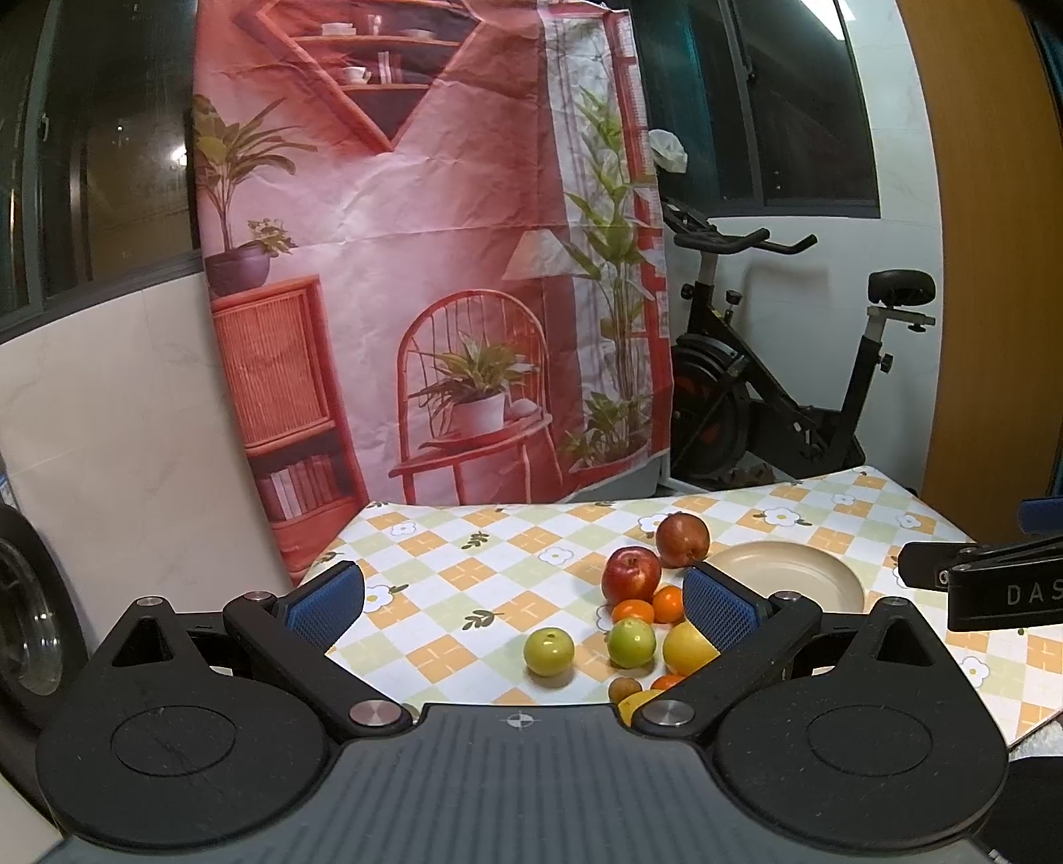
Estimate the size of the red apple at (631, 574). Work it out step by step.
Physical size ≈ 6.4 cm
Edge pixels: (601, 579), (662, 570)
Size in the image = √((662 - 601)² + (579 - 570)²) = 62 px
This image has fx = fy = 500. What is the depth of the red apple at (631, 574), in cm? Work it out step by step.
Depth = focal length × physical size / size in the image = 500 × 6.4 / 62 = 51.6 cm
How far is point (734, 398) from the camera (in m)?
1.464
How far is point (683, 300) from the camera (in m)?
1.556
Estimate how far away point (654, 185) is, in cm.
131.8
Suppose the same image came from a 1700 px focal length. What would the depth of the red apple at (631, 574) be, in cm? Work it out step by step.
Depth = focal length × physical size / size in the image = 1700 × 6.4 / 62 = 175.5 cm
